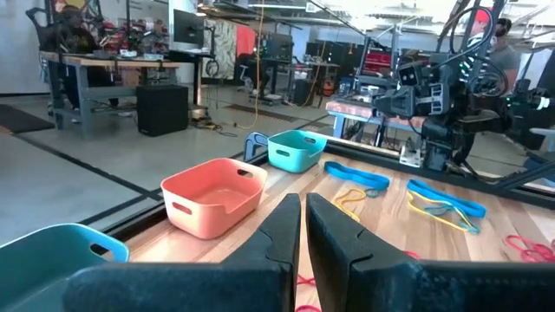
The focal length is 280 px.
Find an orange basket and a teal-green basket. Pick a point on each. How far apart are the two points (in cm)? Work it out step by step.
Orange basket: pixel (212, 193), depth ≈ 47.9 cm
Teal-green basket: pixel (47, 255), depth ≈ 26.7 cm
Difference across the image ≈ 11.5 cm
Depth difference = 47.9 − 26.7 = 21.2 cm
Straight-line distance = √(difference across the image² + depth difference²) = √(11.5² + 21.2²) = 24.1 cm
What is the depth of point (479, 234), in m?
0.464
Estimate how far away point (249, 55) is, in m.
5.289
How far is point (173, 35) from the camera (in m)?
3.746
